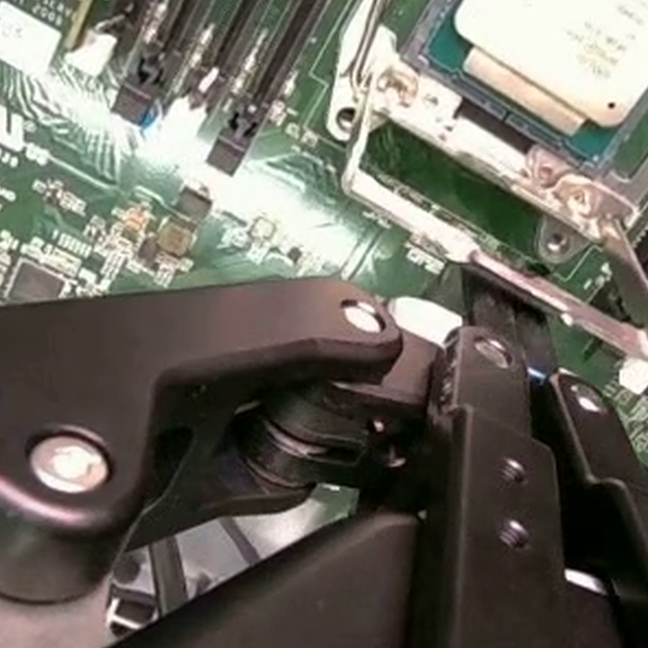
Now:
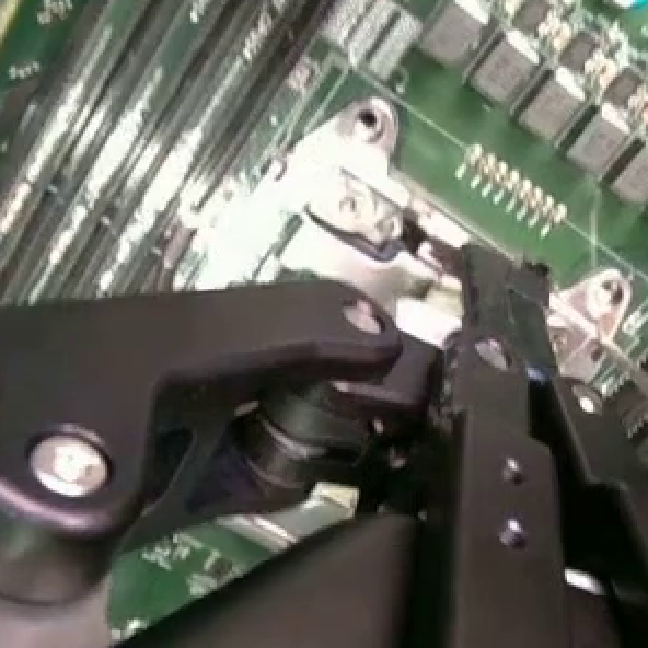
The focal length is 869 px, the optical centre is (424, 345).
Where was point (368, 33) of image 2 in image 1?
out of view
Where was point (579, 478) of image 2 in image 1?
on the gripper
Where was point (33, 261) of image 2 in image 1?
out of view
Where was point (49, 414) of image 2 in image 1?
on the gripper
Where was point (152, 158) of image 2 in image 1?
out of view
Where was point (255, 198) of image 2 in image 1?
out of view
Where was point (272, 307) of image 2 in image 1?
on the gripper
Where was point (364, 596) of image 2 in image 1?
on the gripper
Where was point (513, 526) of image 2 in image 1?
on the gripper
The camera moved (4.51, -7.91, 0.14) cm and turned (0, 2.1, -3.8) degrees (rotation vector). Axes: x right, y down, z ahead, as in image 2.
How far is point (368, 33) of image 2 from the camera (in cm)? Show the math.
In image 1: out of view, so can't triangulate
Depth by eye ≈ 14.4 cm
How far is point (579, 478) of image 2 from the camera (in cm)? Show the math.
In image 1: it moves with the camera, so can't triangulate
Depth by eye ≈ 10.7 cm
